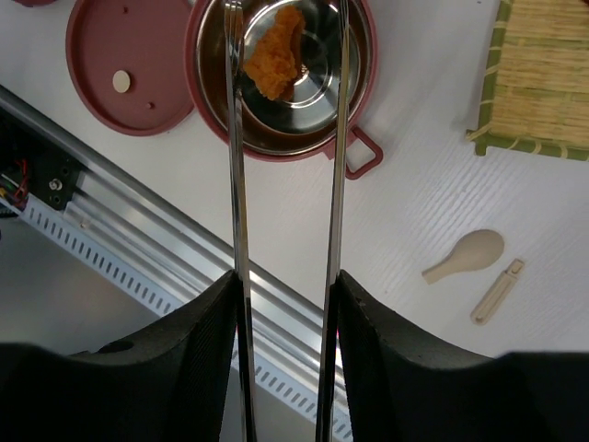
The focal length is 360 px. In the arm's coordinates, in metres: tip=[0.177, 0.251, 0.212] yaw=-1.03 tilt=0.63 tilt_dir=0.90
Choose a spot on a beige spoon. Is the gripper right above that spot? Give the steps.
Beige spoon: pixel (479, 249)
Spot straight below the gripper: (341, 188)
Error right in the picture ≈ 0.125 m
Error up in the picture ≈ -0.050 m
Picture right, in the arm's axes = (cos(yaw), sin(yaw)) = (cos(-1.03), sin(-1.03)) = (0.515, -0.857)
Picture up, in the arm's axes = (-sin(yaw), cos(yaw)) = (0.857, 0.515)
Move = error right × picture right + error up × picture up = 0.125 × (0.515, -0.857) + (-0.050) × (0.857, 0.515) = (0.022, -0.133) m
Goal = tip + move = (0.177, 0.251) + (0.022, -0.133) = (0.199, 0.118) m
Distance to move = √(0.022² + (-0.133)²) = 0.135 m
Lined up (within 0.02 m)? 0.135 ≥ 0.02, so no
